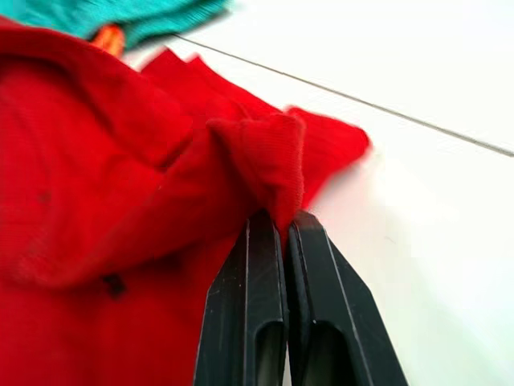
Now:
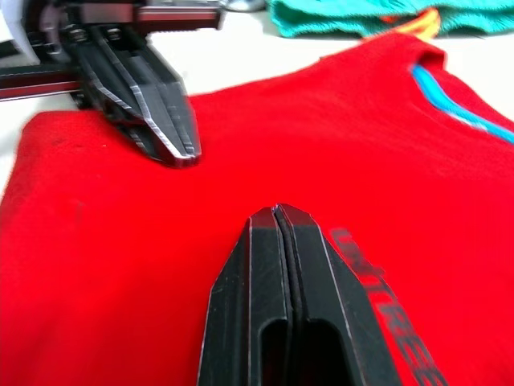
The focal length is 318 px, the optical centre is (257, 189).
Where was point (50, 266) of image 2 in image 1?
out of view
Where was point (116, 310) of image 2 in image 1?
out of view
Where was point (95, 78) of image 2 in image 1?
out of view
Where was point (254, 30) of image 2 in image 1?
out of view
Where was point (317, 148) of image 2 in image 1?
out of view
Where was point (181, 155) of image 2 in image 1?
out of view
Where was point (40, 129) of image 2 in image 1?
out of view
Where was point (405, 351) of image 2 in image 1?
out of view
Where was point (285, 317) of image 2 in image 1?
on the gripper
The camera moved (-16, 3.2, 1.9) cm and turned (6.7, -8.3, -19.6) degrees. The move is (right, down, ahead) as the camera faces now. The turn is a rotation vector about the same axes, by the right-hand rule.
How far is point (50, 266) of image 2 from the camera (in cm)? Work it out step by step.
Match in image 1: out of view, so can't triangulate
Estimated depth ≈ 9.2 cm
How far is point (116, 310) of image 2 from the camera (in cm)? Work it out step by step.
Match in image 1: out of view, so can't triangulate
Estimated depth ≈ 8.3 cm
